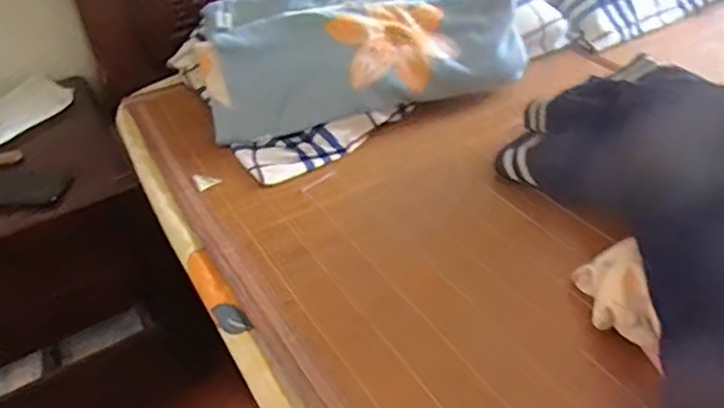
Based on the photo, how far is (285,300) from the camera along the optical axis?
672 millimetres

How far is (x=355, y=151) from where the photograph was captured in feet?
2.858

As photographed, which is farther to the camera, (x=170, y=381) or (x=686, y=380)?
(x=170, y=381)

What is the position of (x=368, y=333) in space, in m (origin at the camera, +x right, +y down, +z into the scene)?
(0.006, 0.129, 0.625)

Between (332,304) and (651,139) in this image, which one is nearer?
(332,304)

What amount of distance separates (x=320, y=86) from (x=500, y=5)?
0.292 metres

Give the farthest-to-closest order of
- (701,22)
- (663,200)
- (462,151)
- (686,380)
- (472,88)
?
(701,22) > (472,88) > (462,151) > (663,200) > (686,380)

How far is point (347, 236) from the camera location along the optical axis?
2.405 feet

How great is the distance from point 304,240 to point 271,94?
0.255 m

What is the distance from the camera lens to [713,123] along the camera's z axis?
692 millimetres

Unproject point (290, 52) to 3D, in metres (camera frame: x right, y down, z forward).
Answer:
(-0.105, -0.221, 0.875)

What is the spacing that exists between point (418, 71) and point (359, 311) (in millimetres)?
386

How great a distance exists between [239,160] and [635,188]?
20.27 inches

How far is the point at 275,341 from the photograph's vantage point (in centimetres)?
63.0

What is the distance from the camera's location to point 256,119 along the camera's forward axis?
0.880 meters

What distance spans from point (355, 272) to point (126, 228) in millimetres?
392

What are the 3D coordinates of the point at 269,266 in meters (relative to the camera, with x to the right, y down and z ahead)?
(-0.108, 0.072, 0.711)

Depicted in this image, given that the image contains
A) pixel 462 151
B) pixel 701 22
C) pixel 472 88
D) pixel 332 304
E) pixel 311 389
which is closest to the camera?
pixel 311 389

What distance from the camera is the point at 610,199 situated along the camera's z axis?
75.1 cm

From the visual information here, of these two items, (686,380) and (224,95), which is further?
(224,95)

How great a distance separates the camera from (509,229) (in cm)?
74.0

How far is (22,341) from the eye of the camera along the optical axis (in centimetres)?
89.8

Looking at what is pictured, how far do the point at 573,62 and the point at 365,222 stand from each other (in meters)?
0.531
